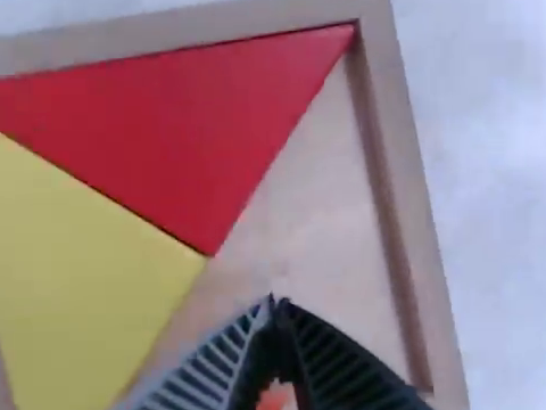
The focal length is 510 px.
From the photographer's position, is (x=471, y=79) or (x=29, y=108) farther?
(x=471, y=79)

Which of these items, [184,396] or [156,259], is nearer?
[184,396]

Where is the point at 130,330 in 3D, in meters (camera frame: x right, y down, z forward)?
(-0.032, 0.029, 0.118)

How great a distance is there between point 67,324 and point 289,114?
70mm

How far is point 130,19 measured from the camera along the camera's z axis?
0.123 metres

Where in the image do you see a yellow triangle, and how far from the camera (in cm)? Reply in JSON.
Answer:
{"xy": [68, 292], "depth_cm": 11.7}

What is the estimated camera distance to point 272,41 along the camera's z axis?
126mm

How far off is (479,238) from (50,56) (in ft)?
0.389

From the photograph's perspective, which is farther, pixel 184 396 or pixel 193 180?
pixel 193 180

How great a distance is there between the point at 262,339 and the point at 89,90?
0.067 meters

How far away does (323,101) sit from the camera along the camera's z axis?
132mm

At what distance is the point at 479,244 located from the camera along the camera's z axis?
0.472 ft

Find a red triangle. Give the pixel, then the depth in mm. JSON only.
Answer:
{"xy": [171, 132], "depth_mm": 121}

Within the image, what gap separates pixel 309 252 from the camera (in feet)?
0.434

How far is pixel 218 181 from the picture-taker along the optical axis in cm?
12.3

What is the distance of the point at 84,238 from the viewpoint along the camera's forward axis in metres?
0.117

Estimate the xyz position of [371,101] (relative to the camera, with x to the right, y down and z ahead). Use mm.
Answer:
(25, -26, 130)

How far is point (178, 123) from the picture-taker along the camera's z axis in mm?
121

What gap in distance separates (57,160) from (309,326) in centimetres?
6.6
